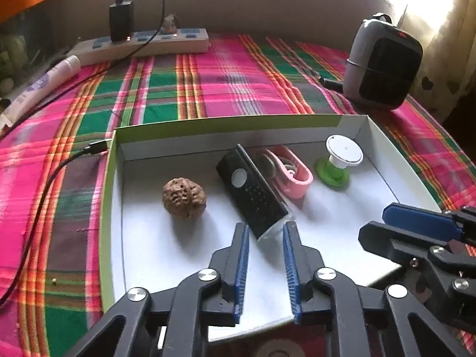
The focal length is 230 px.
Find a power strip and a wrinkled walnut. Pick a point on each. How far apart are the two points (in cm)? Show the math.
Power strip: at (188, 40), depth: about 32.1 cm
Wrinkled walnut: at (184, 197), depth: about 13.6 cm
Offset across the image: about 23.9 cm
Depth offset = 32.1 - 13.6 = 18.5 cm
Total distance = sqrt(offset across the image^2 + depth offset^2) = sqrt(23.9^2 + 18.5^2) = 30.2 cm
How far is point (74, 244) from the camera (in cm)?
11.5
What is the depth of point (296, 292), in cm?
7.3
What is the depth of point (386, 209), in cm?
14.9
